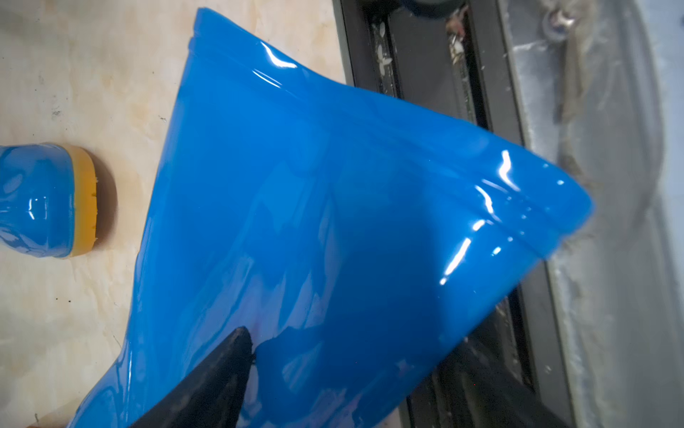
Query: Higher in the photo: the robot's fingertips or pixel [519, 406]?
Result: The robot's fingertips
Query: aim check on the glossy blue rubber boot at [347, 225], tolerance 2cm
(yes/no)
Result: No
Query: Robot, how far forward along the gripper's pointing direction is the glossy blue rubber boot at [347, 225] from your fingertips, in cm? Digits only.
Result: 2.5
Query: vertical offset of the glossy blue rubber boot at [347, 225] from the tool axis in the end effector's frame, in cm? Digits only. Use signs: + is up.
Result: 3.6
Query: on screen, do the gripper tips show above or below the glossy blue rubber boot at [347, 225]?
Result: Below
